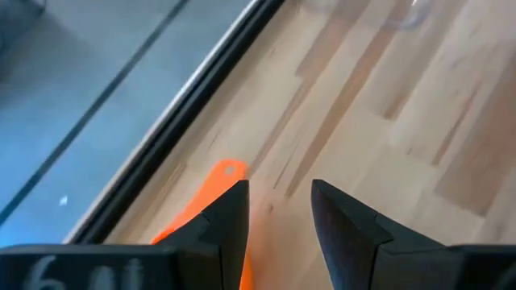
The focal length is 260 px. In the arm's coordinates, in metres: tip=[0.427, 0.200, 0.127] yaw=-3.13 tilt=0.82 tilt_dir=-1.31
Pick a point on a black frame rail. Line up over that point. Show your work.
Black frame rail: at (193, 105)
Spot straight below the gripper: (311, 231)
Offset right in the picture ≈ -0.116 m
Offset up in the picture ≈ 0.138 m
Picture right, in the arm's axes = (cos(yaw), sin(yaw)) = (cos(-3.13), sin(-3.13)) = (-1.000, -0.012)
Picture up, in the arm's axes = (-sin(yaw), cos(yaw)) = (0.012, -1.000)
Move = offset right * picture right + offset up * picture up = -0.116 * (-1.000, -0.012) + 0.138 * (0.012, -1.000) = (0.118, -0.137) m
New position = tip + move = (0.427, 0.200) + (0.118, -0.137) = (0.545, 0.063) m
Length of the move = sqrt(0.118^2 + (-0.137)^2) = 0.181 m
Lined up to begin with (within 0.02 m)? 0.181 >= 0.02, so no
